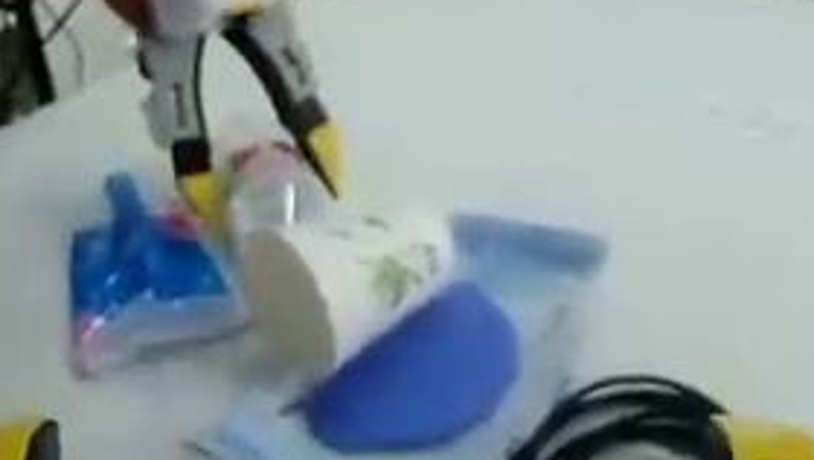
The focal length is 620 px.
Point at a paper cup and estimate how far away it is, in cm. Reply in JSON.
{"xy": [332, 280], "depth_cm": 23.9}
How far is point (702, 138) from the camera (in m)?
0.462
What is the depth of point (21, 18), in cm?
84.4
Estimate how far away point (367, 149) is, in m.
0.495
